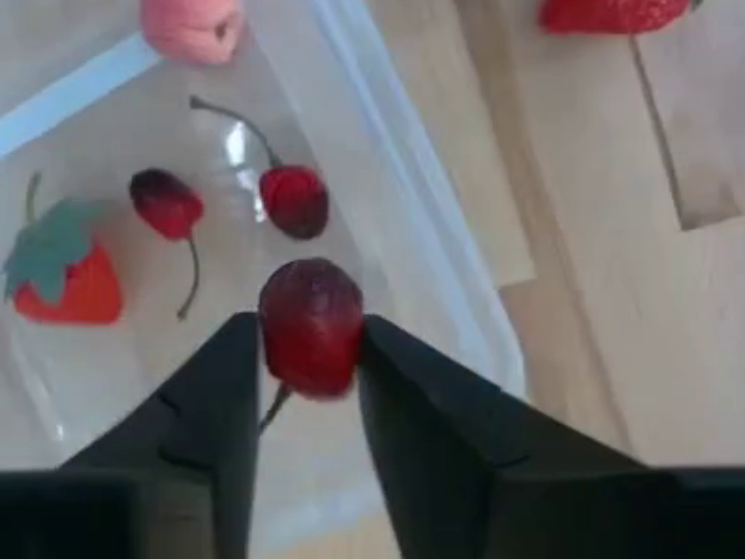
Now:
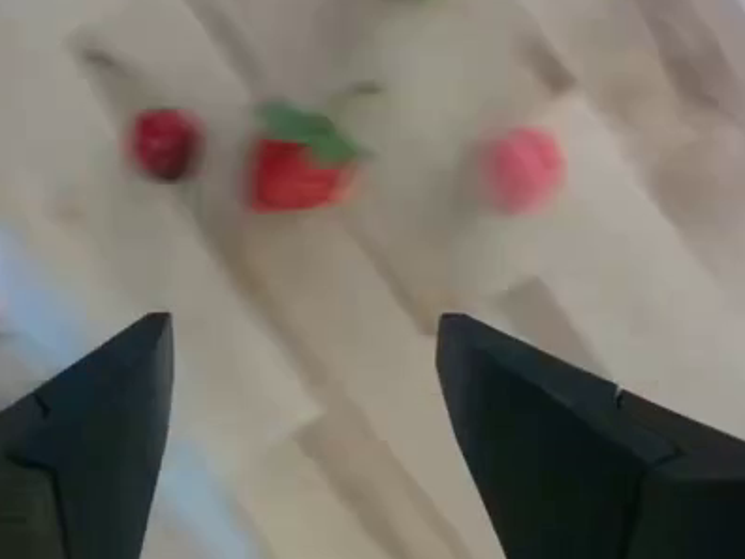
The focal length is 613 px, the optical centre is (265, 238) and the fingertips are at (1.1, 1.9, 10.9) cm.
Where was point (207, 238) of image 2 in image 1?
[467, 49]
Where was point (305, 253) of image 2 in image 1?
[575, 95]
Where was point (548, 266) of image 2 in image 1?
out of view
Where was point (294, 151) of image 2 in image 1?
out of view
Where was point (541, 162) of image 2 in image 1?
out of view
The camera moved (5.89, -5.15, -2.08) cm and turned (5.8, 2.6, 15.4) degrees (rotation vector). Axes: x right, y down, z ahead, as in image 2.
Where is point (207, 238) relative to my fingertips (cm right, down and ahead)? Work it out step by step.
Same point in image 1: (467, 49)
Lens distortion: small
With the camera's turn undone = (467, 49) rotated by (-5.8, -2.6, -15.4) degrees = (385, 75)
Disparity in x = 385 - 207 = 178 px
Pixels from centre = 385 - 265 = 120 px
Depth = (focal length * move right - pixels from centre * move ahead) / disparity = (613 * 5.89 - 120 * (-2.08)) / 178 = (3610.57 - (-249.6)) / 178 = 3860.17 / 178 = 21.7 cm
Right of the camera = (x - centre x) * depth / focal length = (207 - 265) * 21.7 / 613 = -2.1 cm
Down from the camera = (y - centre y) * depth / focal length = (238 - 238) * 21.7 / 613 = 0.0 cm
From the fingertips = (right, down, depth) - fingertips = (-2.1, 0.0, 21.7) - (1.1, 1.9, 10.9) = (-3.2, -1.9, 10.8) cm
Would closing now pinch that exact spot? no
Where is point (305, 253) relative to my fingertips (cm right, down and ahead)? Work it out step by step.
Same point in image 1: (575, 95)
Lens distortion: small
With the camera's turn undone = (575, 95) rotated by (-5.8, -2.6, -15.4) degrees = (496, 91)
Disparity in x = 496 - 305 = 191 px
Pixels from centre = 496 - 265 = 231 px
Depth = (focal length * move right - pixels from centre * move ahead) / disparity = (613 * 5.89 - 231 * (-2.08)) / 191 = (3610.57 - (-480.48)) / 191 = 4091.05 / 191 = 21.4 cm
Right of the camera = (x - centre x) * depth / focal length = (305 - 265) * 21.4 / 613 = 1.4 cm
Down from the camera = (y - centre y) * depth / focal length = (253 - 238) * 21.4 / 613 = 0.5 cm
From the fingertips = (right, down, depth) - fingertips = (1.4, 0.5, 21.4) - (1.1, 1.9, 10.9) = (0.3, -1.4, 10.5) cm
Would closing now pinch that exact spot? no
